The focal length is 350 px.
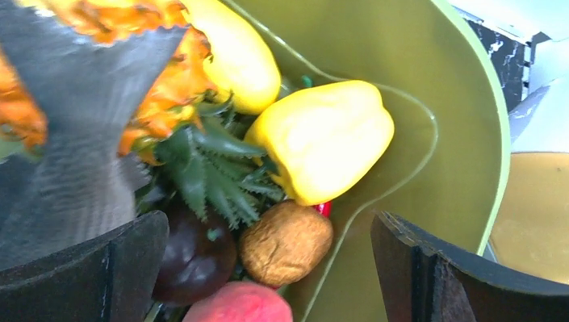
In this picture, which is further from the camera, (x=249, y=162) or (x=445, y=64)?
(x=249, y=162)

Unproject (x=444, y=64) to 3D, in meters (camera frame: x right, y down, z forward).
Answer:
(0.090, -0.054, 0.198)

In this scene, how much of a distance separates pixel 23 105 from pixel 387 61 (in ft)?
0.630

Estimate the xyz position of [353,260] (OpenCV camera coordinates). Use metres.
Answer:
(0.049, 0.071, 0.246)

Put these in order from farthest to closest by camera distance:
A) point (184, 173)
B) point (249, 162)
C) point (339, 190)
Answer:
point (249, 162)
point (339, 190)
point (184, 173)

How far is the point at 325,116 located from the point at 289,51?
77 mm

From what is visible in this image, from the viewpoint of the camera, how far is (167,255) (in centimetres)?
19.5

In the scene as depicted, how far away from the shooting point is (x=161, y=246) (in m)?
0.141

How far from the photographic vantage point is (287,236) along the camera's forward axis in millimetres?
234

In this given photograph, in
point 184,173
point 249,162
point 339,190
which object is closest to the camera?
point 184,173

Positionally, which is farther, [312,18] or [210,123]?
[312,18]

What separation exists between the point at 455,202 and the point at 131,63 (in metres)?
0.179

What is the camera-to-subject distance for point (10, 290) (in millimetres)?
65

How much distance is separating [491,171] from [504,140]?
0.018 metres

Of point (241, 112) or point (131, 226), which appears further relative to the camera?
point (241, 112)

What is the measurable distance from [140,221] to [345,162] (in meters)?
0.128

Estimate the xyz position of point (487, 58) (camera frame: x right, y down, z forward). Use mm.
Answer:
(106, -54, 183)

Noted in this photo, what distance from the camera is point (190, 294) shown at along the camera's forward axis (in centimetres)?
20.6

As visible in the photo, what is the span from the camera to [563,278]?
24.1 centimetres

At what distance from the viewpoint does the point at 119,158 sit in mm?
143

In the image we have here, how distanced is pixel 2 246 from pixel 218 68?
0.140m

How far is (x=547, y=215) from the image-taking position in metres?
0.228

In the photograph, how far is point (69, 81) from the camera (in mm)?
114
